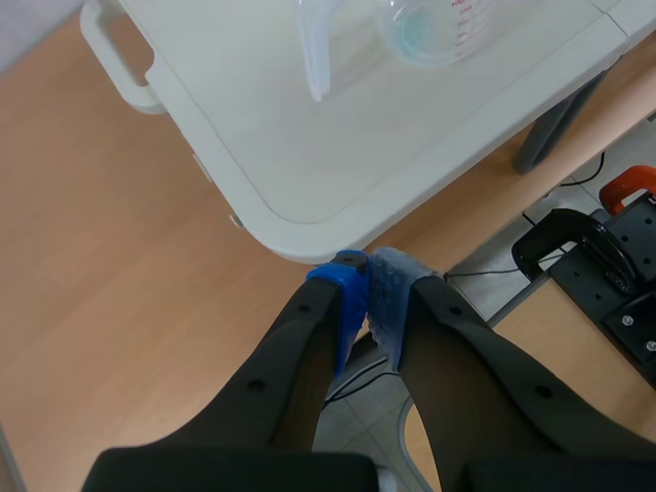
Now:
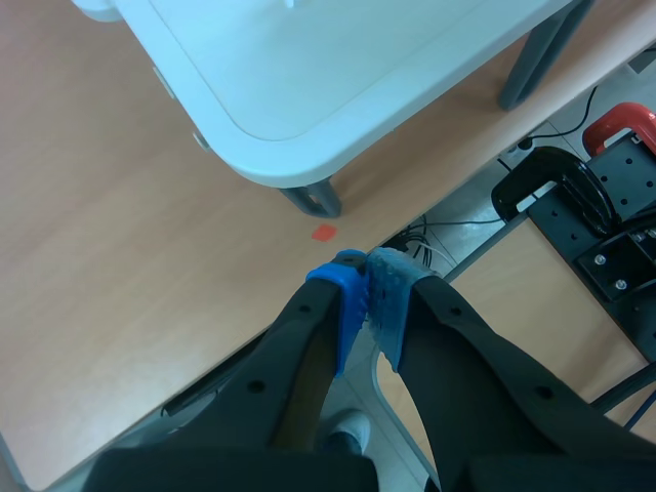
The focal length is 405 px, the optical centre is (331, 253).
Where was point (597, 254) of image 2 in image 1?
[624, 315]
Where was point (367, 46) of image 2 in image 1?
[390, 134]
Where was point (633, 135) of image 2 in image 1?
[650, 196]
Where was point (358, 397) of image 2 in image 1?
[382, 453]
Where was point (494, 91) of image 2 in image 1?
[509, 155]
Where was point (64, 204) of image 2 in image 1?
[100, 266]
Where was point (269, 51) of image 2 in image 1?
[299, 140]
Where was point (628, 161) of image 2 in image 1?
[648, 221]
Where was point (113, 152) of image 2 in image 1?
[147, 217]
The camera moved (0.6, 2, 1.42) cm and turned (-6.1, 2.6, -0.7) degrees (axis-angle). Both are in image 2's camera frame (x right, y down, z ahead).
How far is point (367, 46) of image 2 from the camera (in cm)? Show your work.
In image 1: (390, 134)
Lens distortion: small
With the camera's turn undone = (390, 134) rotated by (6.1, -2.6, 0.7) degrees = (375, 87)
Shift in y = 87 − 46 = 41 px
Pixels from centre = 87 − 253 = -166 px
Depth = (focal length × move down − pixels from centre × move ahead) / shift = (405 × 2 − (-166) × 1.42) / 41 = (810 − (-235.72)) / 41 = 1045.72 / 41 = 25.5 cm
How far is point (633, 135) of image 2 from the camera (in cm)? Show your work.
In image 1: (650, 196)
Lens distortion: small
With the camera's turn undone = (650, 196) rotated by (6.1, -2.6, 0.7) degrees = (628, 158)
Shift in y = 158 − 135 = 23 px
Pixels from centre = 158 − 253 = -95 px
Depth = (focal length × move down − pixels from centre × move ahead) / shift = (405 × 2 − (-95) × 1.42) / 23 = (810 − (-134.9)) / 23 = 944.9 / 23 = 41.1 cm
